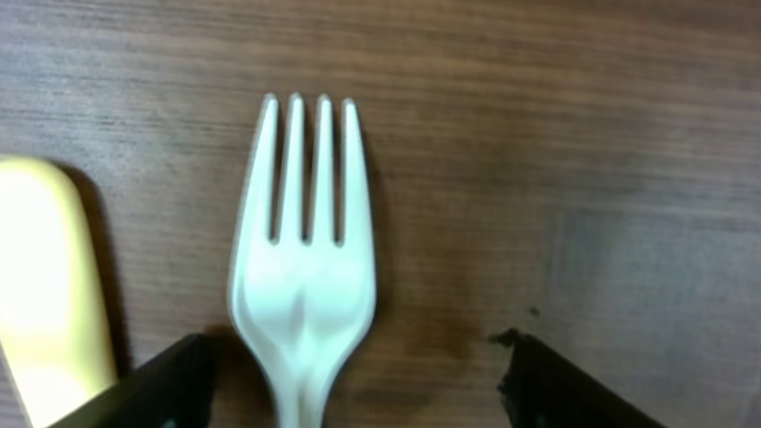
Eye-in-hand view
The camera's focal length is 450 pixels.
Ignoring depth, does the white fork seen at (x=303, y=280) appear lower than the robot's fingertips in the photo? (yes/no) No.
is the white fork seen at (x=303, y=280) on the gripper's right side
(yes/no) No
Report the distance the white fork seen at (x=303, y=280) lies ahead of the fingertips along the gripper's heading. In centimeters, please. The white fork seen at (x=303, y=280): 0.9 centimeters.
